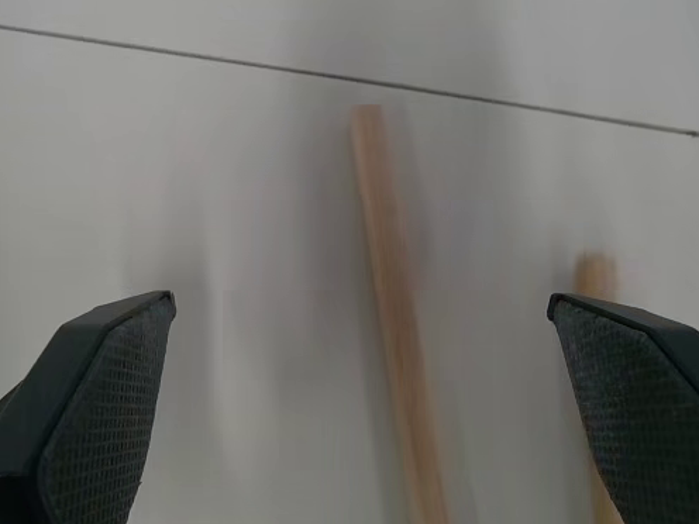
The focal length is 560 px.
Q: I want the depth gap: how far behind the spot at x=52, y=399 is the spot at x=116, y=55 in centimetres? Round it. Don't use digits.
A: eight centimetres
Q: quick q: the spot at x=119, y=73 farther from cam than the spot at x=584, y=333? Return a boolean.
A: true
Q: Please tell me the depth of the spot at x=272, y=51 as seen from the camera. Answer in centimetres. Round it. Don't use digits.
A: fourteen centimetres
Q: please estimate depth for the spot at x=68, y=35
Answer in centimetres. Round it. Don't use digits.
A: fourteen centimetres
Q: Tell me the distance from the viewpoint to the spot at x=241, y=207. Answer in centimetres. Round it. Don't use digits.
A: thirteen centimetres
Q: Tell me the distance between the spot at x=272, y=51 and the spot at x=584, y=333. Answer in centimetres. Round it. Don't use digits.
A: ten centimetres
